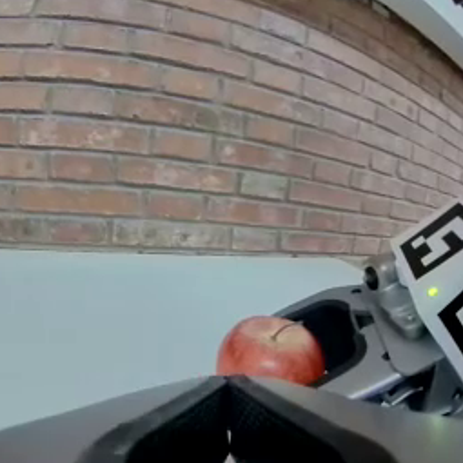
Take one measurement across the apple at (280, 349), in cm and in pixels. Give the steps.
Actual size ~ 6.7 cm
Edges: (223, 343), (322, 354)
Size in pixels = sqrt((322 - 223)**2 + (354 - 343)**2) = 100 px
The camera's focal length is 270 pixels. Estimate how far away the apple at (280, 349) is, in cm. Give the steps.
Depth = focal length * actual size / size in pixels = 270 * 6.7 / 100 = 18.1 cm
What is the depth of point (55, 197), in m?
0.435
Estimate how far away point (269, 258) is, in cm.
61.6
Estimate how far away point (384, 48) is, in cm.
57.3
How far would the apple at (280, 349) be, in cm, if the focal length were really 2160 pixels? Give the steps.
Depth = focal length * actual size / size in pixels = 2160 * 6.7 / 100 = 144.7 cm
